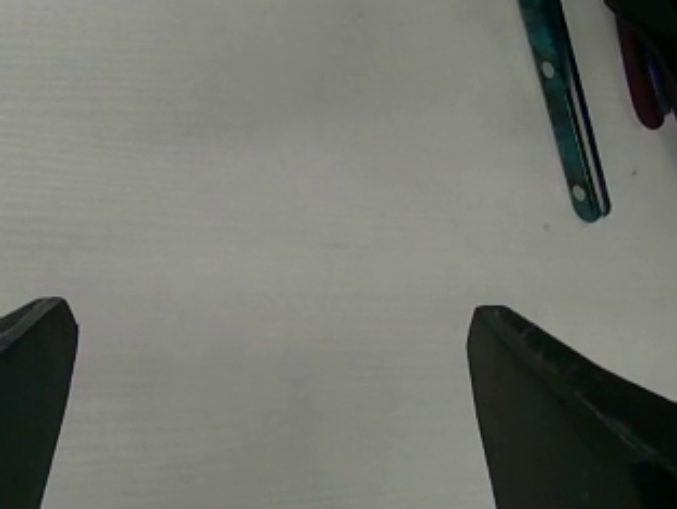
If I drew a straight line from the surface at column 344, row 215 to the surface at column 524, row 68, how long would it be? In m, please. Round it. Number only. 0.08
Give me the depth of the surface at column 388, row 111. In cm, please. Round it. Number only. 28
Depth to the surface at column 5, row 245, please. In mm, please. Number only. 256
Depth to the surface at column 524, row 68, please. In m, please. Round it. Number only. 0.29
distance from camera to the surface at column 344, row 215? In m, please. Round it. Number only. 0.28
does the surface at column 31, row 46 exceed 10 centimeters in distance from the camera yes
